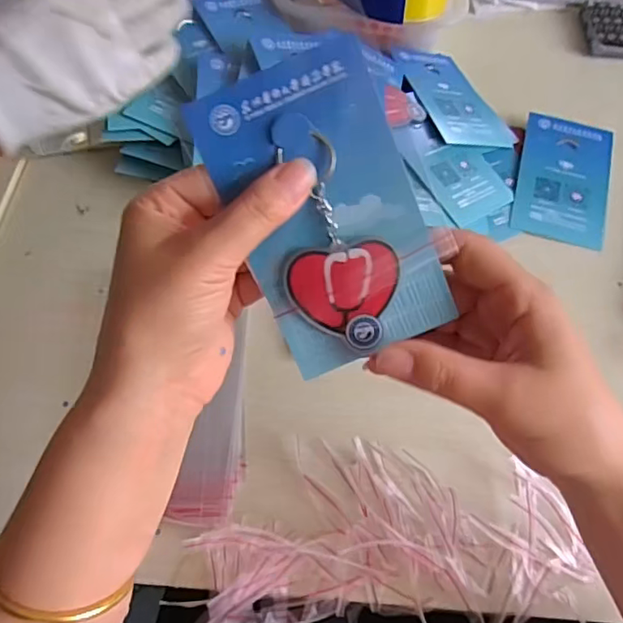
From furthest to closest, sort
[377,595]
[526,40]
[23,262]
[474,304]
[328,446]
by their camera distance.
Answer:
[526,40] > [23,262] > [328,446] > [377,595] > [474,304]

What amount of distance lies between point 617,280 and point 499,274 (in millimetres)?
265

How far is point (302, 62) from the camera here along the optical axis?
235mm

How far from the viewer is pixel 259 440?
1.270 ft

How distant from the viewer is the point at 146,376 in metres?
0.218

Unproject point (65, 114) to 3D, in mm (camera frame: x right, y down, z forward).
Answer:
(-145, -116, 331)

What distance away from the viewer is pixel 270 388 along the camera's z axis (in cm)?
40.0

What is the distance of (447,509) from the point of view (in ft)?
1.199

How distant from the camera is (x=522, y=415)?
23.3cm

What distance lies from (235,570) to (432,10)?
49.3 cm

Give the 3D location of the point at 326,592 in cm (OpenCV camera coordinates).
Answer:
(0.9, 17.1, 34.2)

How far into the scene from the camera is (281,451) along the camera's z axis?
384mm

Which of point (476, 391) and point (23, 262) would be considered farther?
point (23, 262)

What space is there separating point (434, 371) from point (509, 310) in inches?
1.73

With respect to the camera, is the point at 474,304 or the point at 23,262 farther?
the point at 23,262

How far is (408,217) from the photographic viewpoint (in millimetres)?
255

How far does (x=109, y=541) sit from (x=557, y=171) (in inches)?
18.04

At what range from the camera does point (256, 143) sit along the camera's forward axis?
24.3 cm

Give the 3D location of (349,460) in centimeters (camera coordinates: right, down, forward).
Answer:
(2.6, 10.1, 38.3)

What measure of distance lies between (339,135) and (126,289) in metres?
0.111

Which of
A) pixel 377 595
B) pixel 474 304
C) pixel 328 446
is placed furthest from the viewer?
pixel 328 446

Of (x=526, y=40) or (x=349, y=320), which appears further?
(x=526, y=40)

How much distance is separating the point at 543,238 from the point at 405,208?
0.888 feet
